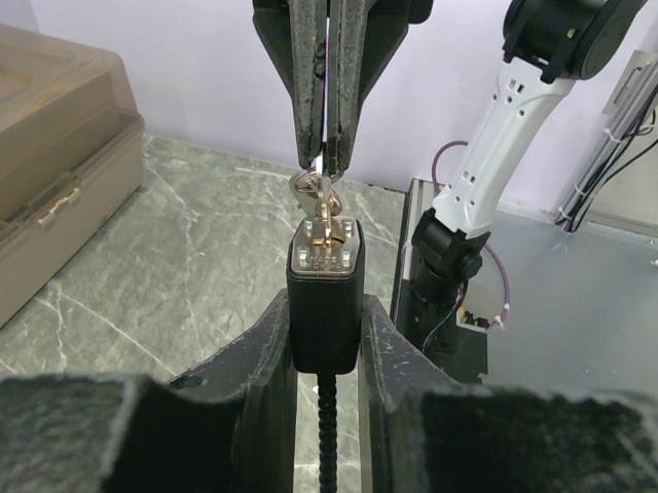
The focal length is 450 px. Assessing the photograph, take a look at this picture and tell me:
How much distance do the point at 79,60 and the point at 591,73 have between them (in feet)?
1.95

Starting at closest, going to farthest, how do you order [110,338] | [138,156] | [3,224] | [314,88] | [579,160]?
[314,88], [3,224], [110,338], [138,156], [579,160]

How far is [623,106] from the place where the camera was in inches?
26.35

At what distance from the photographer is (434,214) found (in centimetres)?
54.2

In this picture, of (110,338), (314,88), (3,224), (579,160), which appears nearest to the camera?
(314,88)

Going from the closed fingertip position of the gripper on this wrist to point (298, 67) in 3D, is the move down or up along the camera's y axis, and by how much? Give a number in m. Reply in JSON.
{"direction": "up", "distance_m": 0.059}

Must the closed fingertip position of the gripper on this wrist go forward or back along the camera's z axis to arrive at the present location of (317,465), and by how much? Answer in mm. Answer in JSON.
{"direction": "back", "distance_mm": 92}

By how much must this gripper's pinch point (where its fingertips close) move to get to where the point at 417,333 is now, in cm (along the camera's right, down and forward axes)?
(11.6, 9.6, 42.9)

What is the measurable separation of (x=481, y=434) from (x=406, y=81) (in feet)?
2.51

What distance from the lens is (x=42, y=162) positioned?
0.53 meters

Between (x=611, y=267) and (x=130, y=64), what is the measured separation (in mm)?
926

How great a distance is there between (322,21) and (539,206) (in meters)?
0.85

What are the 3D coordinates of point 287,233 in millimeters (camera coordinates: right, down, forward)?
(-64, -20, 700)

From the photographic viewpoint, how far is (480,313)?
2.037ft

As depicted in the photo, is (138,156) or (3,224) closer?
(3,224)

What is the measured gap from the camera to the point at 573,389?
55.3cm

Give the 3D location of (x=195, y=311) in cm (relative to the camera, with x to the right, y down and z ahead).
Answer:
(-16.9, 8.3, 57.4)

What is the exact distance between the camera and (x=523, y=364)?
0.57 metres

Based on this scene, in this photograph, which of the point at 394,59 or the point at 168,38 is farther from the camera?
the point at 168,38

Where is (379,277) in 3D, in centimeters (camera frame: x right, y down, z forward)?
(7.7, 4.7, 65.9)

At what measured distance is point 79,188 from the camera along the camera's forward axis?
562mm

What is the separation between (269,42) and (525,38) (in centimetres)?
36.4

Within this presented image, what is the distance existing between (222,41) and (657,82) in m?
0.68

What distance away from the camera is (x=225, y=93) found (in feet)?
2.67

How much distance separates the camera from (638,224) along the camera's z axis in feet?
2.79

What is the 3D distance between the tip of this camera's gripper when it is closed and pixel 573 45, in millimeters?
368

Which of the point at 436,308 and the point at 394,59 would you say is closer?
the point at 436,308
